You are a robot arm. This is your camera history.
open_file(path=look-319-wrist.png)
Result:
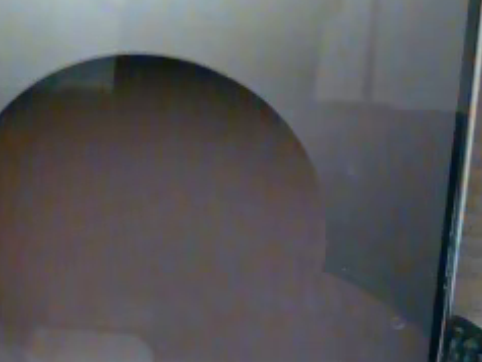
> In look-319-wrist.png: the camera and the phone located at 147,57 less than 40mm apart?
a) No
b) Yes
a) No
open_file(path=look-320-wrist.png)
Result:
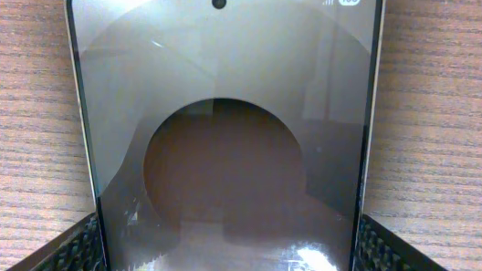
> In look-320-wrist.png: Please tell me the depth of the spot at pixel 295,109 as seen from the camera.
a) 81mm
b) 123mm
a) 81mm
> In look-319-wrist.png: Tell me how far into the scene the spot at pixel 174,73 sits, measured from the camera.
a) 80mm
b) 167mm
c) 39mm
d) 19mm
a) 80mm
